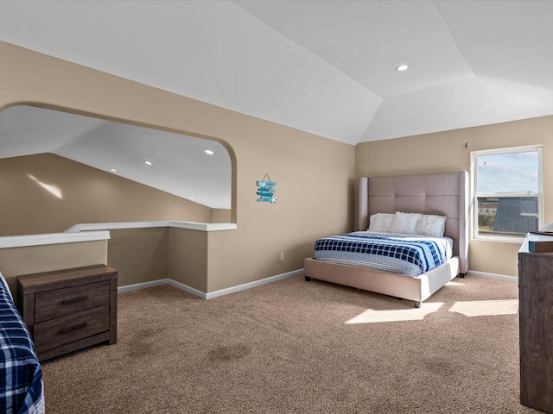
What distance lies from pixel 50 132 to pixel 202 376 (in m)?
4.77

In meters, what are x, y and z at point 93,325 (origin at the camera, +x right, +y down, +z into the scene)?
(-1.39, 0.91, 2.32)

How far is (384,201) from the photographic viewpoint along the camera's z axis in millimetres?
5270

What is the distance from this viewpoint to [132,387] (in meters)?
1.86

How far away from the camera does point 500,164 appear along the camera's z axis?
4.44 meters

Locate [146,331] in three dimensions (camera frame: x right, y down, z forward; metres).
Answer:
(-1.14, 1.09, 2.66)

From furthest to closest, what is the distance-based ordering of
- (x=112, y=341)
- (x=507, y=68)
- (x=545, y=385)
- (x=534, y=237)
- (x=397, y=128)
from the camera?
(x=397, y=128)
(x=507, y=68)
(x=112, y=341)
(x=534, y=237)
(x=545, y=385)

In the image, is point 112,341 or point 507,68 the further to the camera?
point 507,68

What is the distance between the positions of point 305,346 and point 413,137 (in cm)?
413

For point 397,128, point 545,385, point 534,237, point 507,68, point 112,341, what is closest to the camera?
point 545,385

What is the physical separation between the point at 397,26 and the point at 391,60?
74cm

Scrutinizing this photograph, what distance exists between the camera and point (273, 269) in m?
4.29

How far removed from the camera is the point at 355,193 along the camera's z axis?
19.1 feet

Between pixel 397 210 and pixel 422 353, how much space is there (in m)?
3.19

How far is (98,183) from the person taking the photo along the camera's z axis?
8.54 m

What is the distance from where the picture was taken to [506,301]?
341 centimetres

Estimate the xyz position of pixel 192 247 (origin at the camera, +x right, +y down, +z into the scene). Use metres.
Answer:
(-1.05, 0.51, 3.80)

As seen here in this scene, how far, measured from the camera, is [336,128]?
4.98 m

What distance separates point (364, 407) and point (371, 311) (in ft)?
5.01

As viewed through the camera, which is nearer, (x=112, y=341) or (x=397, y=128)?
(x=112, y=341)

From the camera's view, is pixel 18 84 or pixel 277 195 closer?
pixel 18 84

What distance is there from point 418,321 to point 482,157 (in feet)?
10.1

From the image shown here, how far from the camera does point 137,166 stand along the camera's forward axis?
7.29 meters
